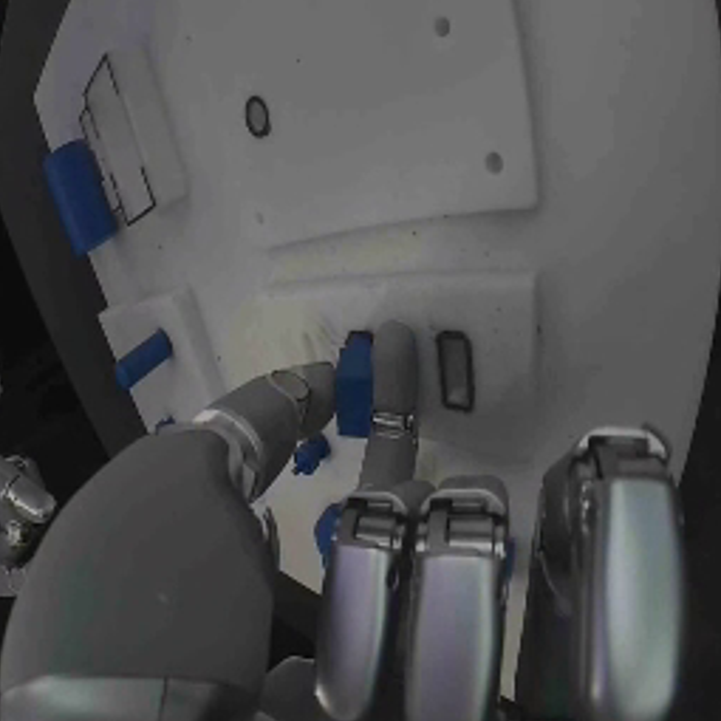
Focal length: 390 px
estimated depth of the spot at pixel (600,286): 3.7 inches
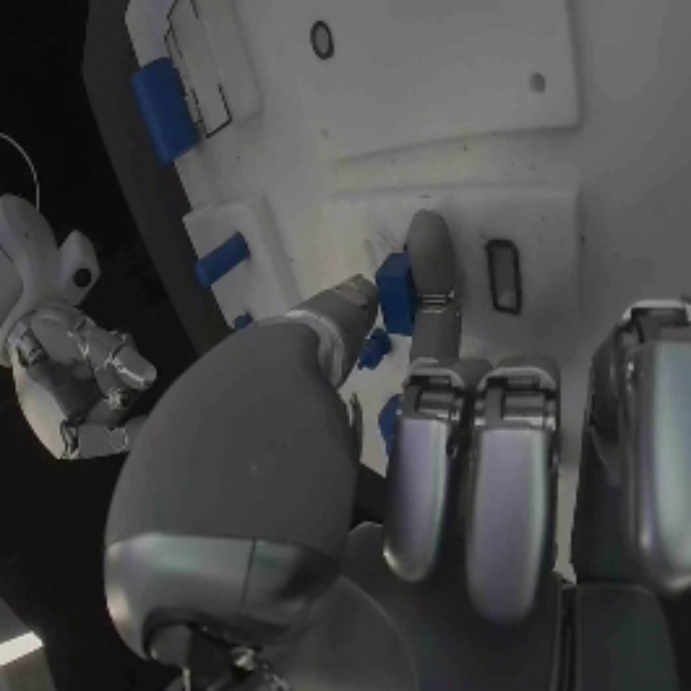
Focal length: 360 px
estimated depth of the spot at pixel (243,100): 6.3 inches
